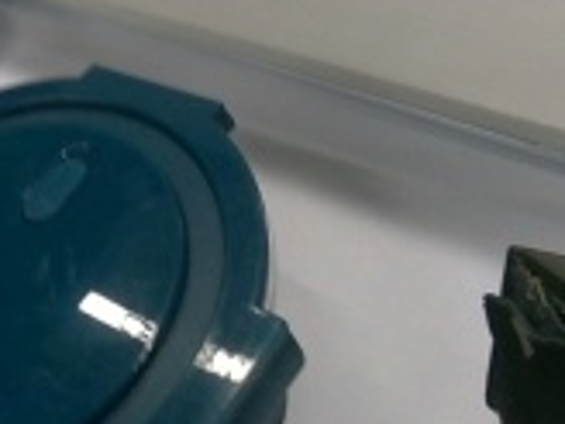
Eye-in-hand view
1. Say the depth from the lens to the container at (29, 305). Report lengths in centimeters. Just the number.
17.5
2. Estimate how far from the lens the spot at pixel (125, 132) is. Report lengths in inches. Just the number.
8.2
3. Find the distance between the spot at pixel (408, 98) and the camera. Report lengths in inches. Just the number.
11.0
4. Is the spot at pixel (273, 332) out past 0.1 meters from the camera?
yes
